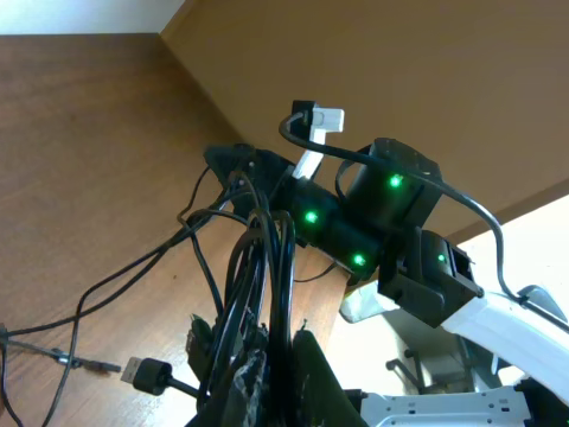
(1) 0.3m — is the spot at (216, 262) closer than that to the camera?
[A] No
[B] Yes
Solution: A
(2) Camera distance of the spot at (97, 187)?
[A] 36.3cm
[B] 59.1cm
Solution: B
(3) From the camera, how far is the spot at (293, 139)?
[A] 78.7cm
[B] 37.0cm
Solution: B
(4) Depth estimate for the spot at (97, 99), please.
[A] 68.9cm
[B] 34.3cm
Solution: A
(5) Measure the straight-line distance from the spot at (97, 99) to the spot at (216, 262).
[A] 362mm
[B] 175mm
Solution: A
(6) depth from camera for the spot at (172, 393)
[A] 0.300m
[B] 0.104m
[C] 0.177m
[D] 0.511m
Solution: D
